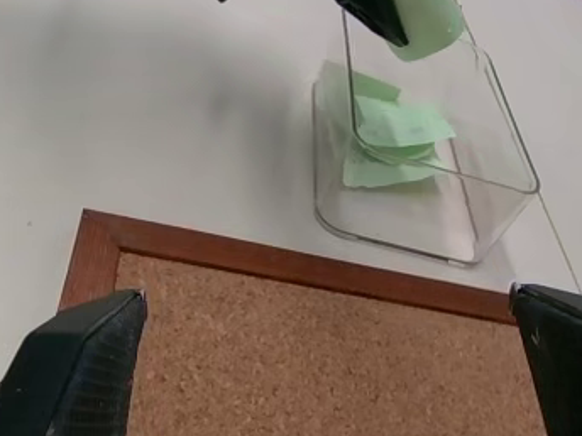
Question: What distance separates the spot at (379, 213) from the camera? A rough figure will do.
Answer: ~36 cm

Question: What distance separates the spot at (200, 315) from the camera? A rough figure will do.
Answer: ~26 cm

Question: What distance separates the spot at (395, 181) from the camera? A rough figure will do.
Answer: ~38 cm

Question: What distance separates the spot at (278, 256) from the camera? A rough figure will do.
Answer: ~29 cm

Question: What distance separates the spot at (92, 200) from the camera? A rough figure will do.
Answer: ~29 cm

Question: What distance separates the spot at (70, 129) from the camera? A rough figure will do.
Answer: ~32 cm

